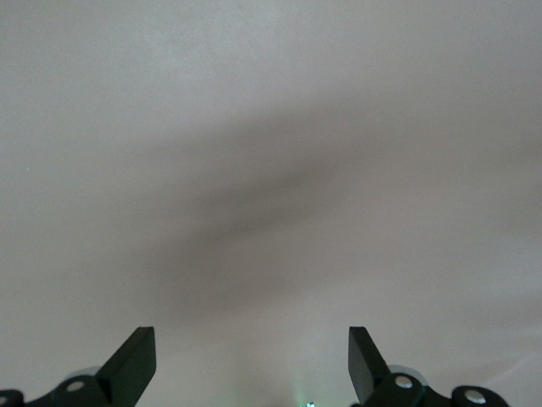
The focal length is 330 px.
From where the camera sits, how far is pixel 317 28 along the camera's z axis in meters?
0.397

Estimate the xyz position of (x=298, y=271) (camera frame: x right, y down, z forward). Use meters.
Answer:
(0.040, 0.103, 0.526)

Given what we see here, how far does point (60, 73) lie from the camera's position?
15.25 inches

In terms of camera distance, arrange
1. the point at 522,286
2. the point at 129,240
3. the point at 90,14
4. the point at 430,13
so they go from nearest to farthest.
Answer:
the point at 90,14
the point at 430,13
the point at 129,240
the point at 522,286

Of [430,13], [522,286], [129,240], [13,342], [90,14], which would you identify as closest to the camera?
[90,14]

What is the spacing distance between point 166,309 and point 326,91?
0.410 m

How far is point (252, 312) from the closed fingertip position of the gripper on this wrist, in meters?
0.399

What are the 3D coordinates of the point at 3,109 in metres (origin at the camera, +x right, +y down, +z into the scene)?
(-0.328, -0.118, 0.396)

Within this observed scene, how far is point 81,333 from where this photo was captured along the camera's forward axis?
52.9cm

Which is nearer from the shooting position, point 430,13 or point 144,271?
point 430,13

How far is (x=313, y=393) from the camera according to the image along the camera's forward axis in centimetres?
63.5

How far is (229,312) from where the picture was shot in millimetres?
542

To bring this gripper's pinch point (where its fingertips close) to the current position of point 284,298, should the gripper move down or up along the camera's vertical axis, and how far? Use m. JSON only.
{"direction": "down", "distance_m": 0.089}

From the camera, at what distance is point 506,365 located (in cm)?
66.1

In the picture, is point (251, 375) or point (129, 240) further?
point (251, 375)

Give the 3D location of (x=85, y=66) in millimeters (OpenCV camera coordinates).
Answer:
(-223, -167, 387)

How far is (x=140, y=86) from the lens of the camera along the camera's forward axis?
1.316 feet

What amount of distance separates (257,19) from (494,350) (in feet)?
2.378

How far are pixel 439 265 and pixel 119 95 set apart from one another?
544mm

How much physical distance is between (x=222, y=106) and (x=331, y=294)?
1.130 ft

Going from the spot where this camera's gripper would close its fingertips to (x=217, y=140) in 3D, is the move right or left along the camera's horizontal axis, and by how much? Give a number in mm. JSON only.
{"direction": "left", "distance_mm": 65}

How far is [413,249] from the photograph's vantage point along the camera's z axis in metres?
0.532

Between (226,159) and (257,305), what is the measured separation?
24.9cm

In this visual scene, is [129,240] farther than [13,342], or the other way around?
[13,342]

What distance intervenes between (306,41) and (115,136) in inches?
10.61

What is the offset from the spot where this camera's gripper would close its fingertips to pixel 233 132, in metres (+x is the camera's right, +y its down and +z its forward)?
(-0.043, -0.161, 0.270)

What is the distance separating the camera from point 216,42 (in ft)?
1.286
